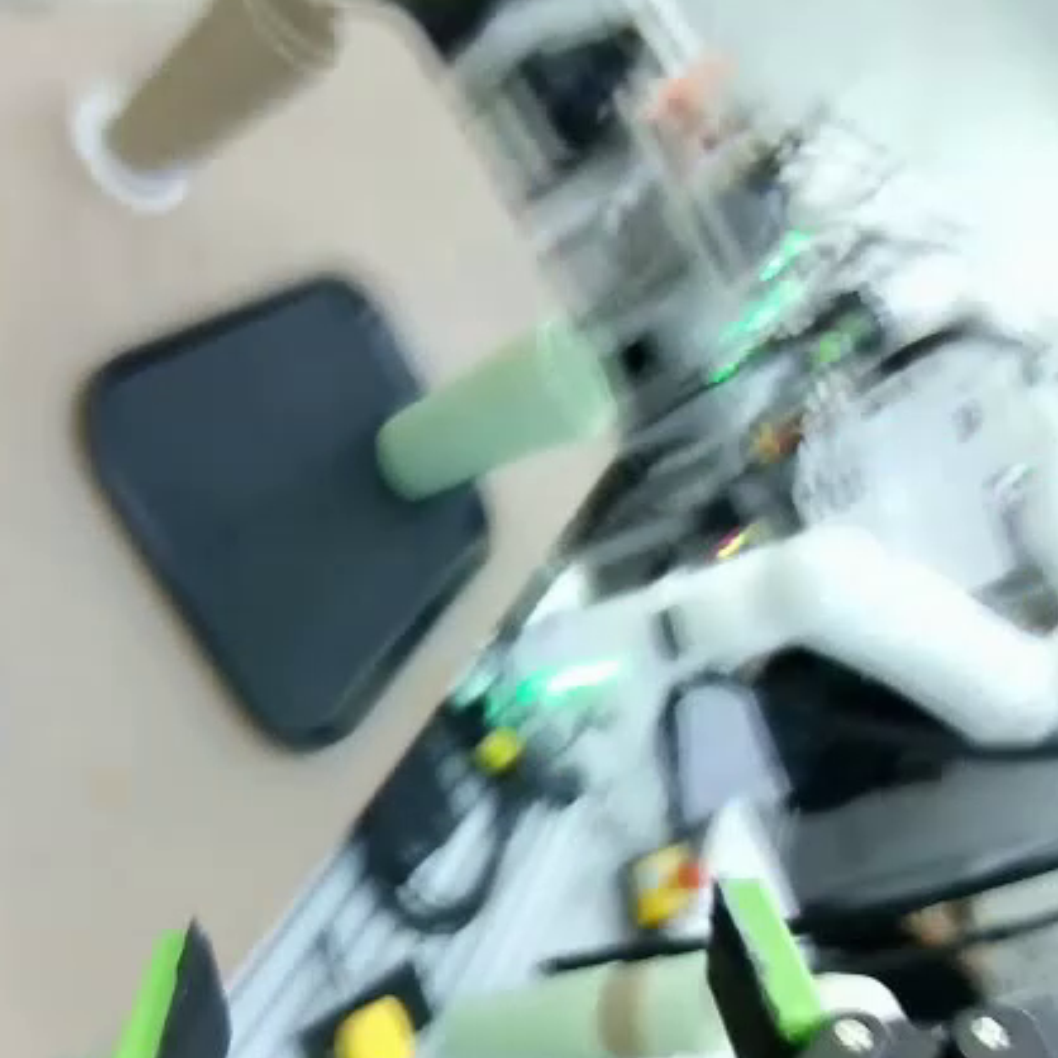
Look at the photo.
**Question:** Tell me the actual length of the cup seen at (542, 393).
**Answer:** approximately 0.178 m

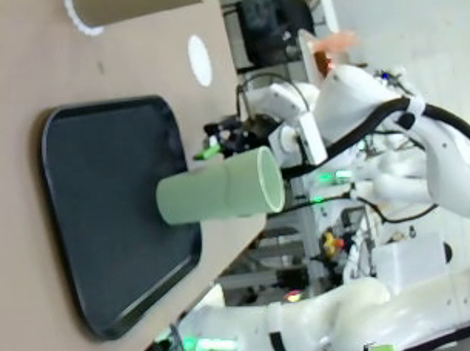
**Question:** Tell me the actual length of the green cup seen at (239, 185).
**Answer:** approximately 0.176 m

